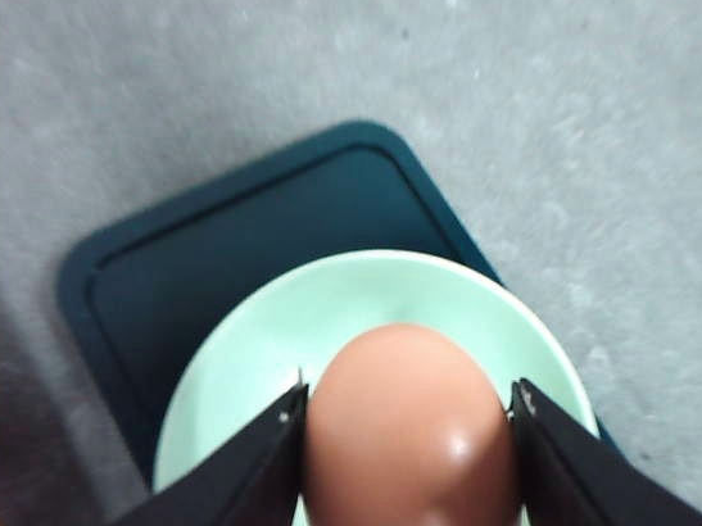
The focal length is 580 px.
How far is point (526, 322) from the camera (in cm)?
20.4
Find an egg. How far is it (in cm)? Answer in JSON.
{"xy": [412, 484], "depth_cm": 9.9}
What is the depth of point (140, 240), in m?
0.246
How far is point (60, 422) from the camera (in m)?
0.221
